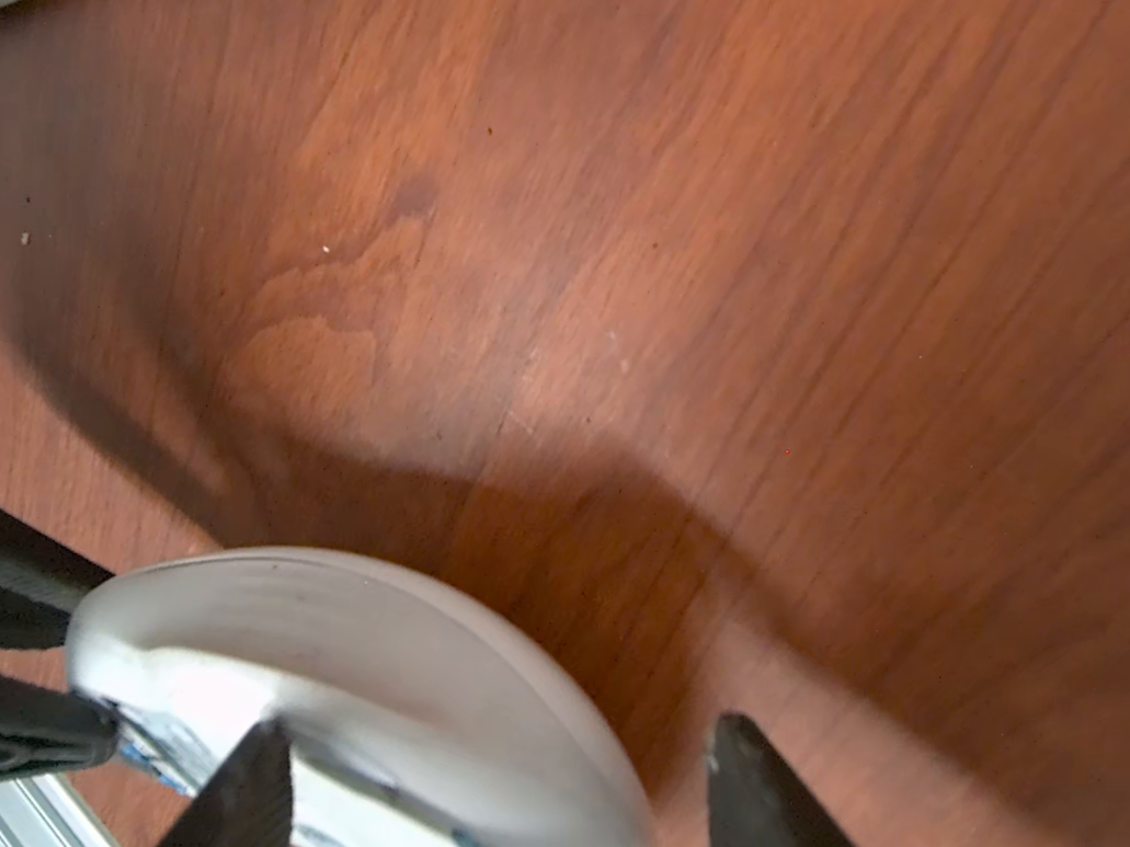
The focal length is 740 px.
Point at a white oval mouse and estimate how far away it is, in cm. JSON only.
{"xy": [468, 787], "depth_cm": 10.1}
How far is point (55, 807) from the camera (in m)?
0.23
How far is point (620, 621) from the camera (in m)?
0.12
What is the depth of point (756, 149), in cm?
10.3
